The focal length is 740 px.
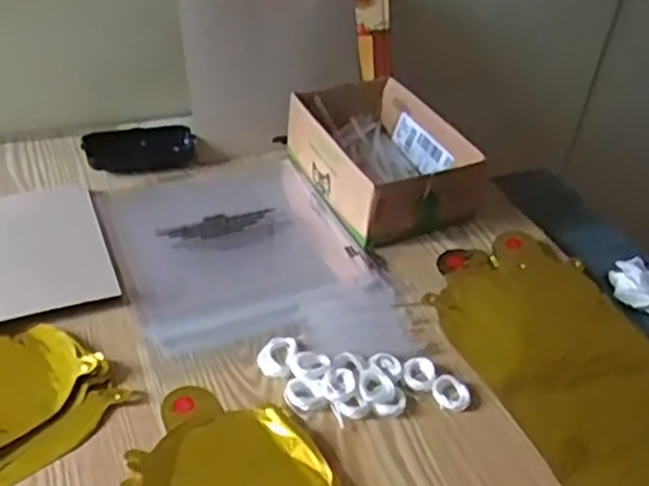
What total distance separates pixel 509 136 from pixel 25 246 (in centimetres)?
76.7

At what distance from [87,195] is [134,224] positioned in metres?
0.06

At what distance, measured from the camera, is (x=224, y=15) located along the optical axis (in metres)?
0.76

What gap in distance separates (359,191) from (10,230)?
316 mm

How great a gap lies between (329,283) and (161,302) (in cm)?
14.4

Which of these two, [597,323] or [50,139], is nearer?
[597,323]

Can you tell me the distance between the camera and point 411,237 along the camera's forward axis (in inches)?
27.69

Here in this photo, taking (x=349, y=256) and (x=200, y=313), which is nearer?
(x=200, y=313)

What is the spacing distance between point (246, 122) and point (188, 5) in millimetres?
134

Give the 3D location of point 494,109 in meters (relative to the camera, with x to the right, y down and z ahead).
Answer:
(0.263, -0.207, 1.140)

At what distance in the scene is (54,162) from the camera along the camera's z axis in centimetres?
76.3

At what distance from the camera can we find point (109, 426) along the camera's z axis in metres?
0.51

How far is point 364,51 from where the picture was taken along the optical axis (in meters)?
0.84

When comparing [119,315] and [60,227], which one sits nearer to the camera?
[119,315]

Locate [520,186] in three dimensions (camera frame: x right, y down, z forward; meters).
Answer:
(0.214, -0.062, 0.802)

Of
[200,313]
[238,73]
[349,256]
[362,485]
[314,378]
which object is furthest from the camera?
[238,73]

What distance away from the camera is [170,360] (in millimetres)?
564

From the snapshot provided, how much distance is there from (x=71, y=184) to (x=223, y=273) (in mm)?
203

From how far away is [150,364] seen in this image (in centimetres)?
55.6

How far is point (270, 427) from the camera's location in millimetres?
507

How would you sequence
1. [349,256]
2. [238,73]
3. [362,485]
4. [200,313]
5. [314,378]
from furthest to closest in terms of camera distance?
[238,73] → [349,256] → [200,313] → [314,378] → [362,485]

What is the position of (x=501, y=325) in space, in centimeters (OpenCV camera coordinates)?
(14.7, 6.8, 60.9)

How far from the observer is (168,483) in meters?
0.48
